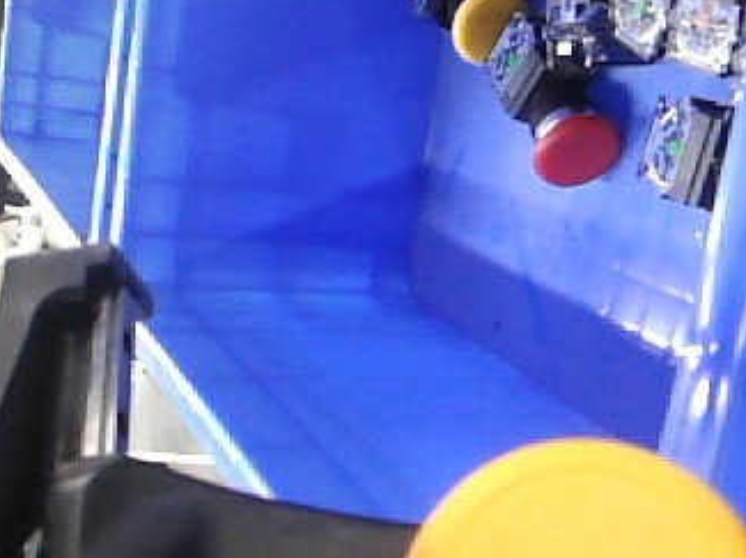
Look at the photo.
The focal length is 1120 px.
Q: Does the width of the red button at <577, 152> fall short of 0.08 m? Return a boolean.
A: True
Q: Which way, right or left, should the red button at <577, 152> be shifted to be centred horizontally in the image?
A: Left
